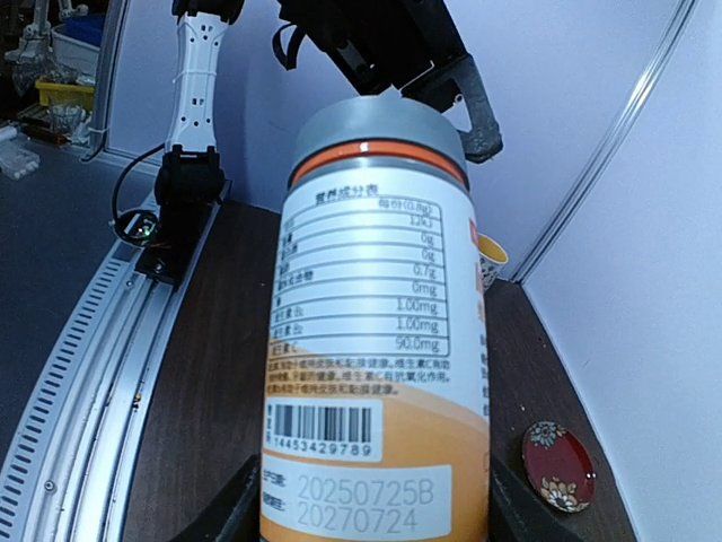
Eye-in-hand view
Q: If you measured from the camera, how much farther would the spot at (x=659, y=84) be than the spot at (x=443, y=238)?
A: 20.9 in
Q: What's the z-distance of the spot at (x=394, y=73) from the camera?
A: 8.0 in
Q: What is the depth value of the spot at (x=266, y=434)?
A: 2.9 in
